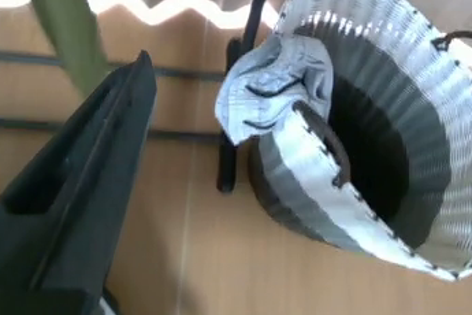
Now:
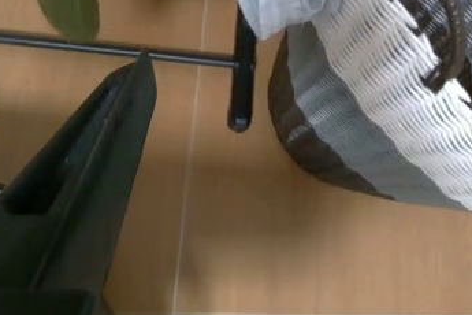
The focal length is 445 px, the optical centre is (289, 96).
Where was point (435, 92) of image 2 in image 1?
[339, 188]
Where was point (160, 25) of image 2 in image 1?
[163, 109]
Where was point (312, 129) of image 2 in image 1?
[277, 195]
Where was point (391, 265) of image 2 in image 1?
[344, 296]
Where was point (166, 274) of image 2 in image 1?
[168, 306]
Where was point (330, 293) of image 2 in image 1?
out of view
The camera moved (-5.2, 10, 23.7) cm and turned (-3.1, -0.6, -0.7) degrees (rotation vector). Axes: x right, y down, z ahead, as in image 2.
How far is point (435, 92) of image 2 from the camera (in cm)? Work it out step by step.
Same point in image 1: (339, 188)
Lens distortion: small
With the camera's turn undone = (339, 188) rotated by (3.1, 0.6, 0.7) degrees = (342, 164)
Shift in x = 342 - 435 = -93 px
Pixels from centre = 342 - 289 = 53 px
Depth = (focal length · move right - pixels from centre · move ahead) / shift = (445 · (-5.2) - 53 · 23.7) / (-93) = (-2314 - 1256.1) / (-93) = -3570.1 / (-93) = 38.4 cm
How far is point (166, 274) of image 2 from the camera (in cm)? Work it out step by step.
Same point in image 1: (168, 306)
Lens distortion: small
With the camera's turn undone = (168, 306) rotated by (3.1, 0.6, 0.7) degrees = (173, 275)
Shift in x = 173 - 166 = 7 px, too small to triangulate
Estimated depth ≈ 68.4 cm
